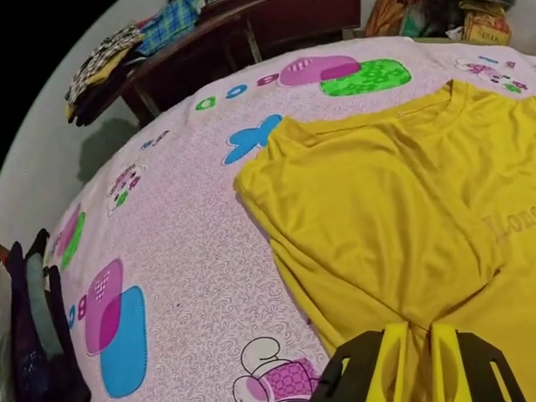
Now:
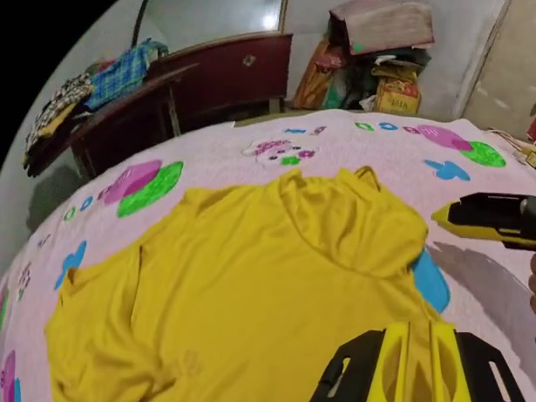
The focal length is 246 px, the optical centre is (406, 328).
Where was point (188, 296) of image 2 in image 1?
[518, 182]
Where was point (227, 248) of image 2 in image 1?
[529, 152]
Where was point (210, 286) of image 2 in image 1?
[534, 179]
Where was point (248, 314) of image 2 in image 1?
out of view
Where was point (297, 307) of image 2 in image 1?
out of view
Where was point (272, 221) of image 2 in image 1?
out of view
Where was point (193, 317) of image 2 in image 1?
[534, 202]
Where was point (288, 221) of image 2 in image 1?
out of view
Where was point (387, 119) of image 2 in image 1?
out of view
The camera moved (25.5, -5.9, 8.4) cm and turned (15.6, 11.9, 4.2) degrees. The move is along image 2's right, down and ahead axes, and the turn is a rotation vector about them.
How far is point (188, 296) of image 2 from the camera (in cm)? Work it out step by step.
In image 1: (518, 182)
Lens distortion: too large to triangulate
Depth ~ 17.1 cm
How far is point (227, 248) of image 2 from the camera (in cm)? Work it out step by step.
In image 1: (529, 152)
Lens distortion: too large to triangulate
Depth ~ 20.1 cm
